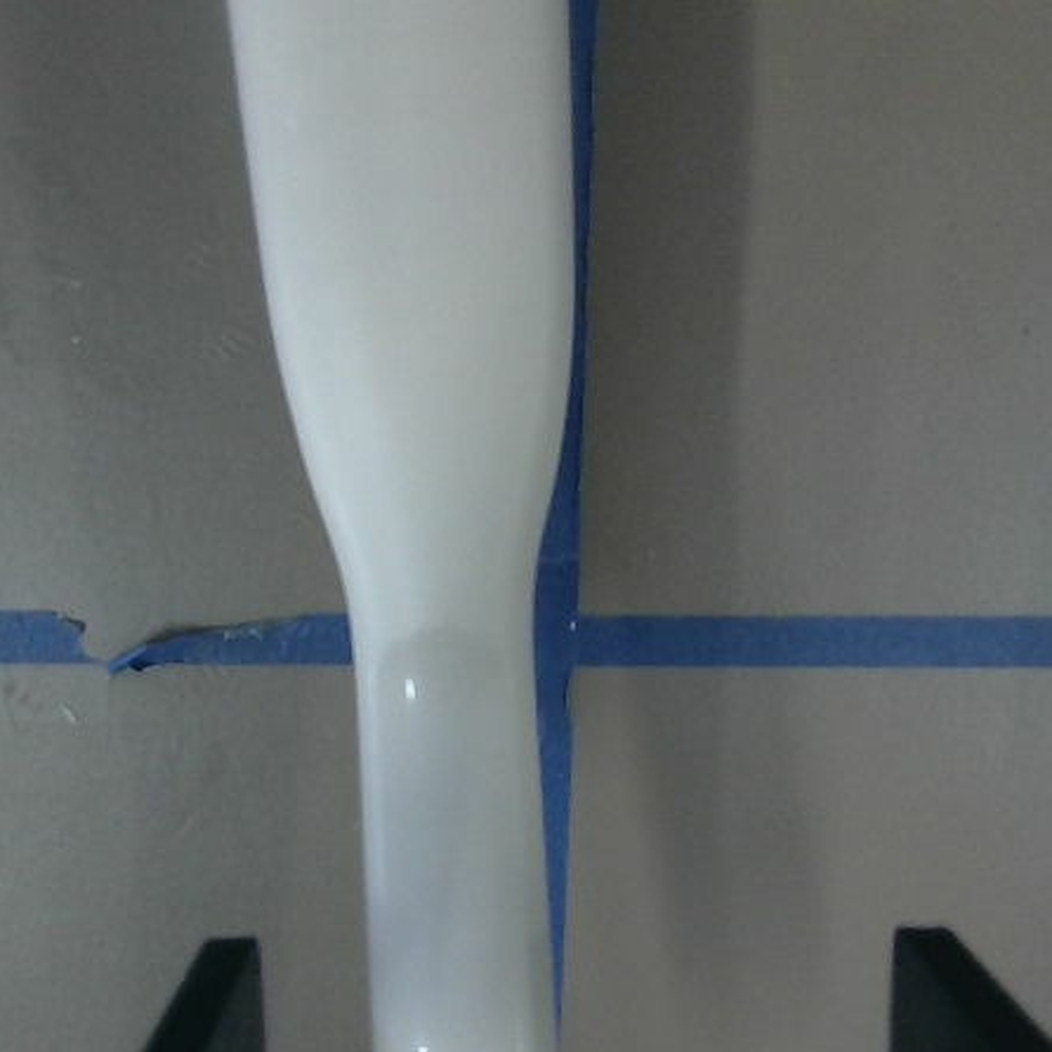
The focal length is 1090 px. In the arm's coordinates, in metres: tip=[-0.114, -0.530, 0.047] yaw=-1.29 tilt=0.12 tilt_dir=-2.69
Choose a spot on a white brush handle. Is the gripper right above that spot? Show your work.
White brush handle: pixel (404, 119)
Going straight down, the gripper lands at: (549, 821)
Error right in the image ≈ -0.020 m
Error up in the image ≈ 0.115 m
Image right, in the arm's axes = (cos(yaw), sin(yaw)) = (cos(-1.29), sin(-1.29)) = (0.277, -0.961)
Image up, in the arm's axes = (-sin(yaw), cos(yaw)) = (0.961, 0.277)
Move = error right · image right + error up · image up = -0.020 · (0.277, -0.961) + 0.115 · (0.961, 0.277) = (0.105, 0.051) m
Target = tip + move = (-0.114, -0.530) + (0.105, 0.051) = (-0.009, -0.479) m
Length of the move = √(0.105² + 0.051²) = 0.117 m
Lined up (within 0.02 m)? 0.117 ≥ 0.02, so no
